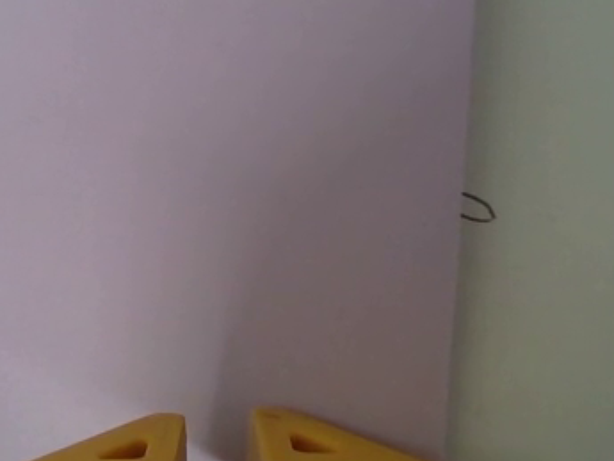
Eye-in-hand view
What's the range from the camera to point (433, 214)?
Somewhere near 0.077 metres.

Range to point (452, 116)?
Close to 0.073 metres.

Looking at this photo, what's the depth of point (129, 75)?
0.089 metres, roughly.

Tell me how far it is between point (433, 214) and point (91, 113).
Best guess: 0.048 metres.

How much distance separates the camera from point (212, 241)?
I'd say 0.090 metres.

